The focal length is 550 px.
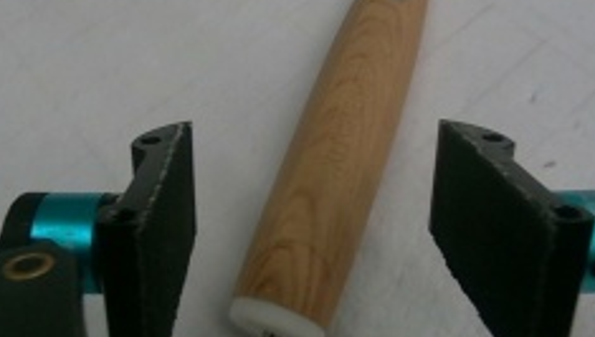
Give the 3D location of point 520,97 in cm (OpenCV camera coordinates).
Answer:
(6.1, -2.0, 15.4)

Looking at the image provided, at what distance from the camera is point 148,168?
8.3cm

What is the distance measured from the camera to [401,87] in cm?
14.2

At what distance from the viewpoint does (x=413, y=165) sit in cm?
14.5

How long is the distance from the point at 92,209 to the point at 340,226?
61 millimetres

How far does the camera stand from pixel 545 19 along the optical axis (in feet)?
0.548

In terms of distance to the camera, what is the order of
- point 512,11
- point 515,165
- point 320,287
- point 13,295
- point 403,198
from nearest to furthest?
point 13,295 → point 515,165 → point 320,287 → point 403,198 → point 512,11

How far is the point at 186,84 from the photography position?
157 millimetres

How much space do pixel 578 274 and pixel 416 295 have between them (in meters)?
0.058

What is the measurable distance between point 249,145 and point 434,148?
49 mm

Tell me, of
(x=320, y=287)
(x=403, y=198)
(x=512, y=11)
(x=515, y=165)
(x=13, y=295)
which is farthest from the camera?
(x=512, y=11)

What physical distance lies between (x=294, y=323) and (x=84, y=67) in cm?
10.1

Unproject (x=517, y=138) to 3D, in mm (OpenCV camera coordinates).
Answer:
(57, -8, 148)

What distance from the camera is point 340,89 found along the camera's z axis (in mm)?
136

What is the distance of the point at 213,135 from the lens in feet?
0.490

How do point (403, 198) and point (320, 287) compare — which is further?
point (403, 198)

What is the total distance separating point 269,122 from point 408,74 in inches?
1.54

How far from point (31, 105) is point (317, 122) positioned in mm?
86

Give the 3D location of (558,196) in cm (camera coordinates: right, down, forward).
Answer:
(3.6, 0.4, 7.9)

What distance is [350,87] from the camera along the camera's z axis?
0.136m

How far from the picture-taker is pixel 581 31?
16.5cm

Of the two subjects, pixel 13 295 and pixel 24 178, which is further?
pixel 24 178

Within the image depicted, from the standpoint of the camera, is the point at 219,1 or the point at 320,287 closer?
the point at 320,287
